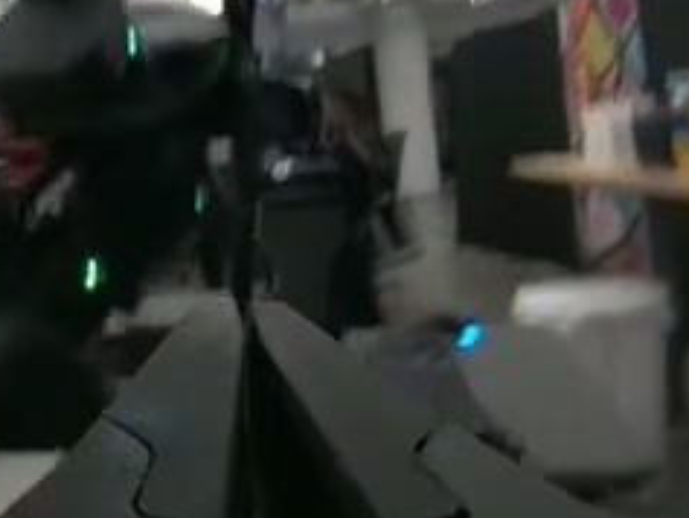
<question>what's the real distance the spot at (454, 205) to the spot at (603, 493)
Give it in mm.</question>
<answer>The vector from the spot at (454, 205) to the spot at (603, 493) has a length of 4623mm.</answer>
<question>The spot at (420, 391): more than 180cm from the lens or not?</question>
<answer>No.</answer>
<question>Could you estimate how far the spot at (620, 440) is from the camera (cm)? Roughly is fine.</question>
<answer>The depth of the spot at (620, 440) is 103cm.</answer>
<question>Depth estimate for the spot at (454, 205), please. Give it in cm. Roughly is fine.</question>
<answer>The range from the camera to the spot at (454, 205) is 555cm.</answer>
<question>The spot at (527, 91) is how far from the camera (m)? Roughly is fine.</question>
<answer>The spot at (527, 91) is at a depth of 4.99m.</answer>
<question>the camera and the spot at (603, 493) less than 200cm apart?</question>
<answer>Yes.</answer>
